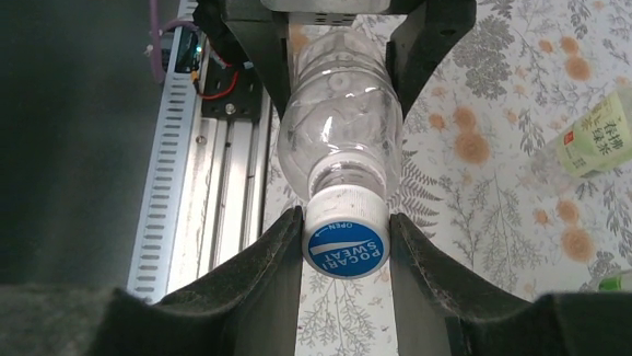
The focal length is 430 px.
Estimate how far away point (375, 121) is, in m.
0.18
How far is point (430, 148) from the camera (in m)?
0.55
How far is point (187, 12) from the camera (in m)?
0.57
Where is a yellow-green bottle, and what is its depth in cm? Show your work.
Position in the image: (630, 123)
Edges: (600, 101), (628, 159)
Size in pixels = sqrt((628 - 600)^2 + (159 - 101)^2) = 64 px
Physical size ≈ 6.1 cm
Distance from the camera = focal length * physical size / size in pixels = 430 * 6.1 / 64 = 41.0 cm
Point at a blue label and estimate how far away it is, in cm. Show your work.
Position in the image: (346, 249)
Edges: (308, 249), (383, 249)
Size in pixels = 383 - 308 = 75 px
Physical size ≈ 2.4 cm
Distance from the camera = focal length * physical size / size in pixels = 430 * 2.4 / 75 = 13.8 cm
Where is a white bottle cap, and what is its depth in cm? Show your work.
Position in the image: (346, 225)
Edges: (346, 185), (346, 278)
Size in pixels = 278 - 185 = 93 px
Physical size ≈ 3.1 cm
Distance from the camera = focal length * physical size / size in pixels = 430 * 3.1 / 93 = 14.3 cm
